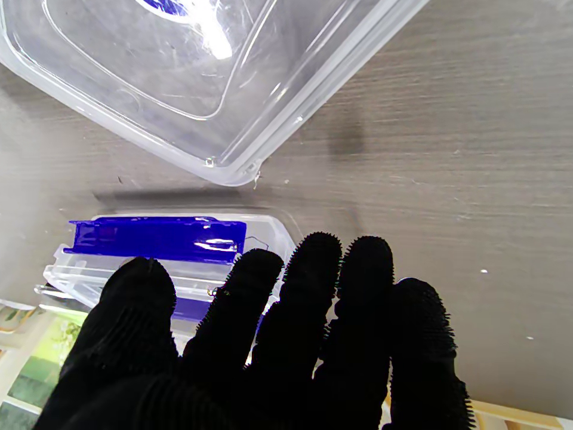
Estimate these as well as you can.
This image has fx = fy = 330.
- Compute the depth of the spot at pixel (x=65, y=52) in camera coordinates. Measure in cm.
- About 14.4cm.
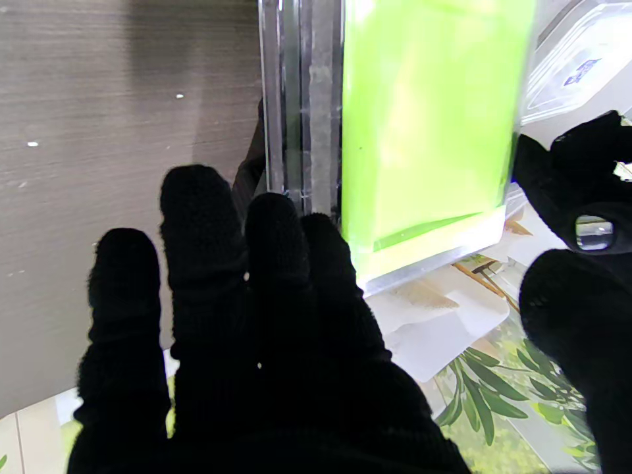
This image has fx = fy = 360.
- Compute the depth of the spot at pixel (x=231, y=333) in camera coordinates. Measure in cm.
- About 9.5cm.
